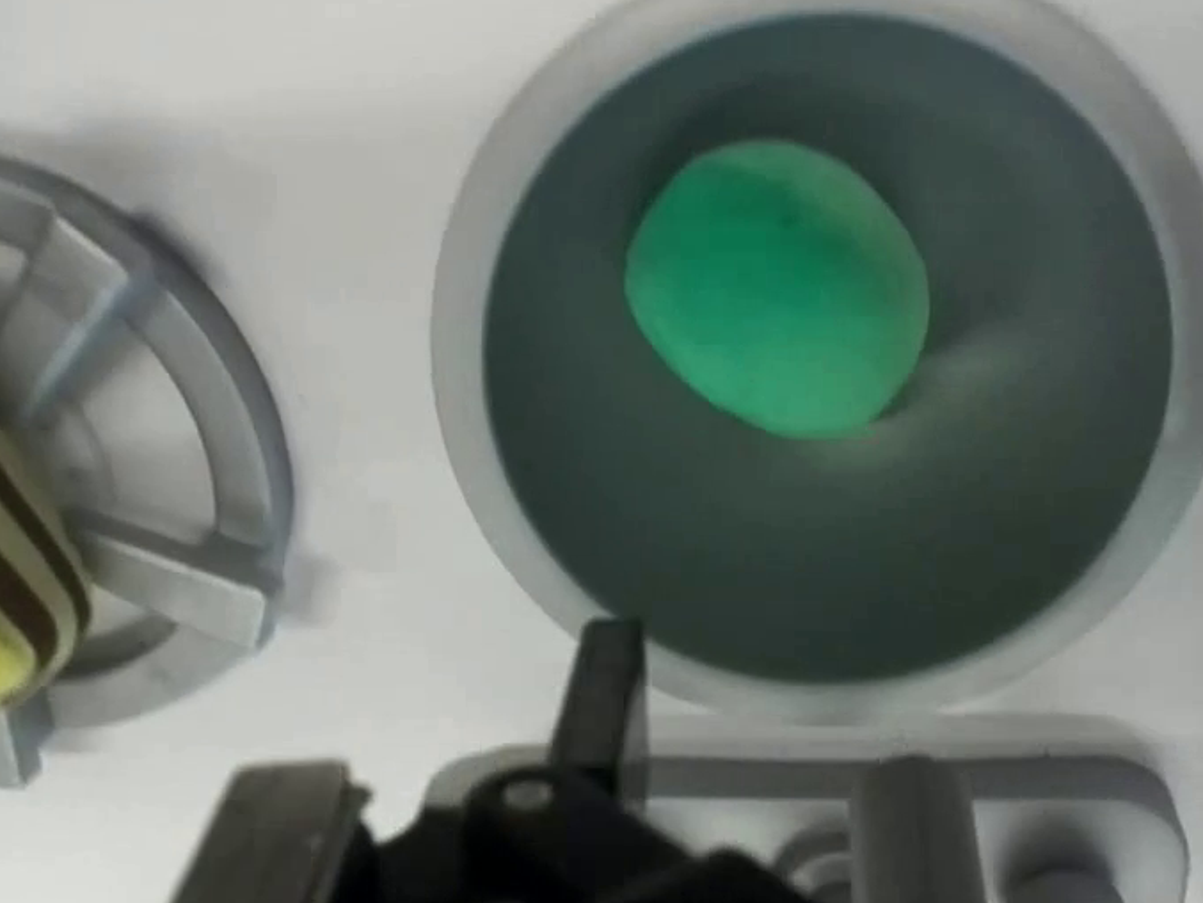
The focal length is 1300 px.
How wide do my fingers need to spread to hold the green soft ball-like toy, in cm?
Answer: Best guess: 6.6 centimetres.
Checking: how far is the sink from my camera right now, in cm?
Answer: Roughly 28.3 centimetres.
